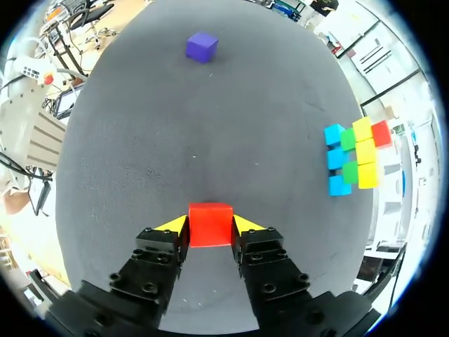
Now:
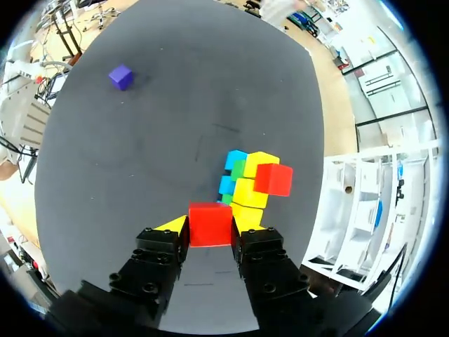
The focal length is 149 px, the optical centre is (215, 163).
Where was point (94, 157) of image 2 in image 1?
[183, 145]
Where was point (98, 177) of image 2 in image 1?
[197, 176]
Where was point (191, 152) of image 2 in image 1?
[303, 130]
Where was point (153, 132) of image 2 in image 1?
[263, 108]
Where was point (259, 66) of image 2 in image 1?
[307, 54]
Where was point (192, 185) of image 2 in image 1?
[312, 164]
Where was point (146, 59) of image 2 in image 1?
[216, 37]
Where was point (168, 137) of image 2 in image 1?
[280, 114]
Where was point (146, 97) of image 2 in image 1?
[239, 71]
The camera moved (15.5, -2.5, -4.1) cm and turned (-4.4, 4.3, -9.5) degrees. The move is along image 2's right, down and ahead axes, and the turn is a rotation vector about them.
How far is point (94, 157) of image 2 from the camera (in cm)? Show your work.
Match in image 1: (183, 145)
Lens distortion: too large to triangulate
Depth ≈ 17.9 cm
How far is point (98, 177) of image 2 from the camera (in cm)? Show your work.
Match in image 1: (197, 176)
Lens distortion: too large to triangulate
Depth ≈ 18.0 cm
